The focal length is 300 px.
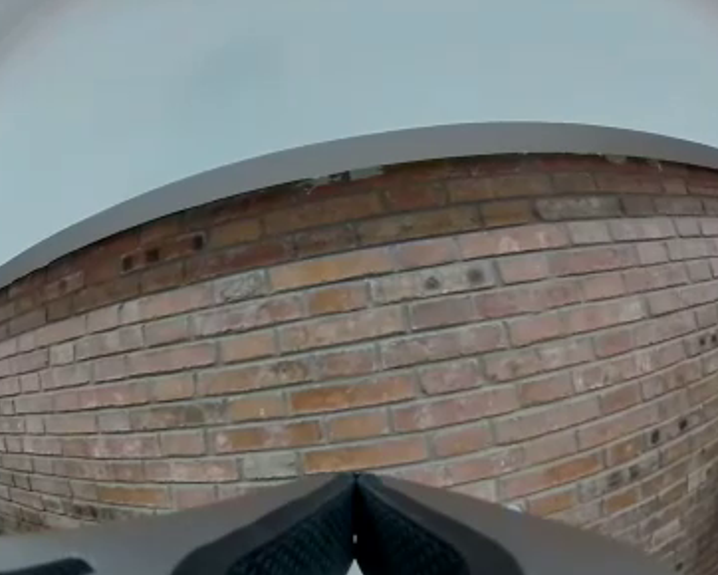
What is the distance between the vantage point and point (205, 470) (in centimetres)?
49.8

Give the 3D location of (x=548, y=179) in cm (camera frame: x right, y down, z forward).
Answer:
(41.3, -24.7, 59.1)

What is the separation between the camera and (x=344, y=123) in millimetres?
465

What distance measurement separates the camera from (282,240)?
0.587 meters

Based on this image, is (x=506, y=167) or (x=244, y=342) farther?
(x=506, y=167)

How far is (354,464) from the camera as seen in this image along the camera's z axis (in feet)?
1.611

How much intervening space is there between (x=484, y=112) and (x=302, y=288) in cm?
45.3

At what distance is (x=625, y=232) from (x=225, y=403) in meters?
0.947

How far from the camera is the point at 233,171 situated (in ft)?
1.598

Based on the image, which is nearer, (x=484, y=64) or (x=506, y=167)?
(x=484, y=64)

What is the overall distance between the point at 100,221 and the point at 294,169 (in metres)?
0.411

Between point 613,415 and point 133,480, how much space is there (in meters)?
1.069

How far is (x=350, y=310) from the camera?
552 mm

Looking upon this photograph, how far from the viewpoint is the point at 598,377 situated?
1.642 ft

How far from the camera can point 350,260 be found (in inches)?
22.52

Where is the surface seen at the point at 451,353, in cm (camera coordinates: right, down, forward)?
(17.0, 12.0, 52.6)

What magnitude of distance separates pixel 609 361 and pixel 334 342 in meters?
0.572

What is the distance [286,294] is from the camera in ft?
1.858

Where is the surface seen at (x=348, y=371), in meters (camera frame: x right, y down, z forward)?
(-0.020, 0.153, 0.528)

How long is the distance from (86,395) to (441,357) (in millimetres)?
824

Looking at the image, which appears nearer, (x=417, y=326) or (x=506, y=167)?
(x=417, y=326)
